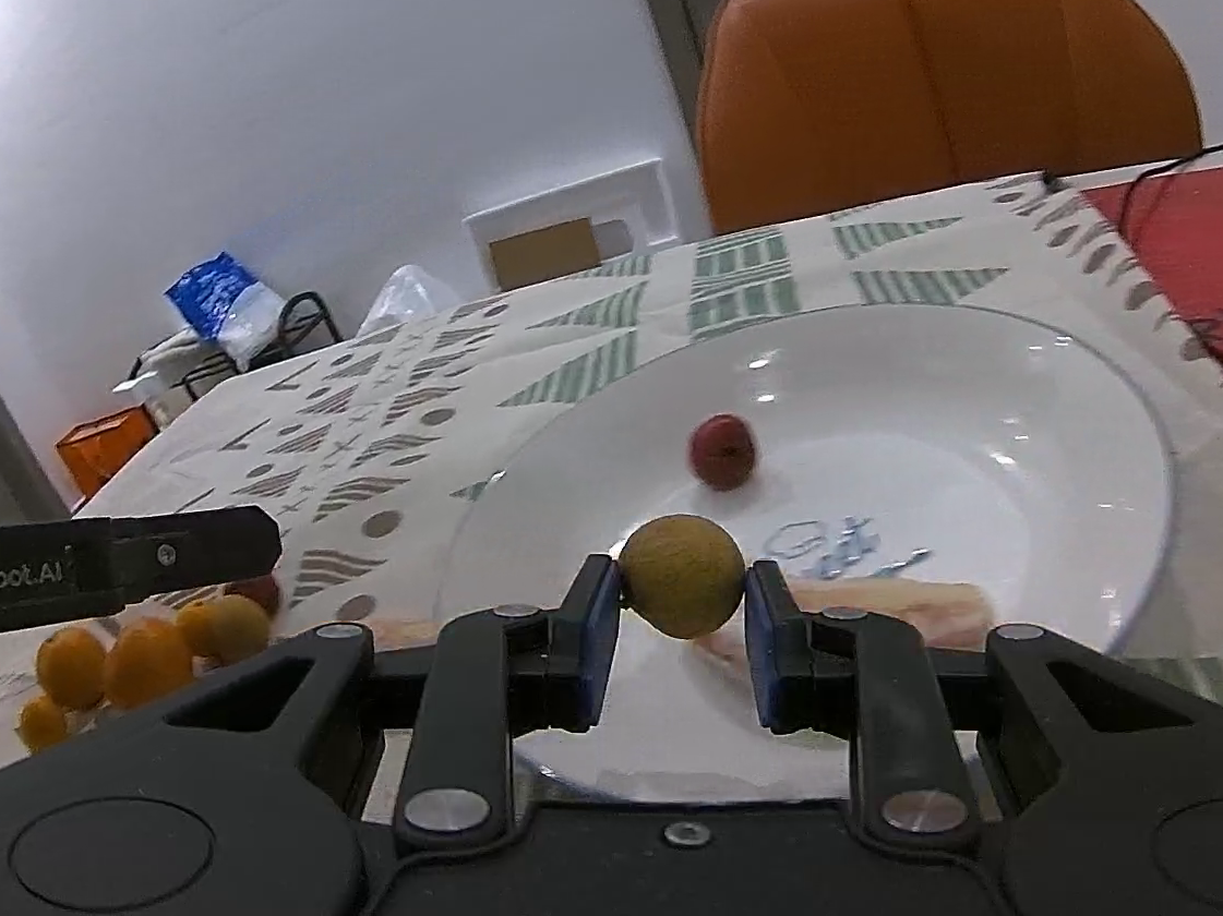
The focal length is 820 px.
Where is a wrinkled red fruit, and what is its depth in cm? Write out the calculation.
Location: (721, 450)
Endpoints: (723, 414), (723, 490)
Size in the image = 490 - 414 = 76 px
Physical size ~ 2.7 cm
Distance = focal length * physical size / size in the image = 820 * 2.7 / 76 = 29.1 cm
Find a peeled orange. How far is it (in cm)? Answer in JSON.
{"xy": [152, 658], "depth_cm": 25.1}
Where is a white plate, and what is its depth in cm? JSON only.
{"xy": [982, 441], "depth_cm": 25.4}
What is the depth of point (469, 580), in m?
0.233
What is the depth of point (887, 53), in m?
0.722
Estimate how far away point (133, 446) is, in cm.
209.5
